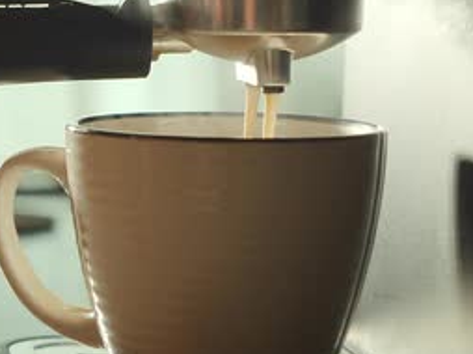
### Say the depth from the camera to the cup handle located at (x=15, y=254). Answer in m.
0.62m

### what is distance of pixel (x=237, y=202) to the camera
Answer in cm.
54cm

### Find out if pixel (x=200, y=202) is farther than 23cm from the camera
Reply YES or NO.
YES

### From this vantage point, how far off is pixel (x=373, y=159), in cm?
56cm

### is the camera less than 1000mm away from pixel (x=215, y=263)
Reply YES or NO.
YES

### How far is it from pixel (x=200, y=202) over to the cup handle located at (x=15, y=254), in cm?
10cm

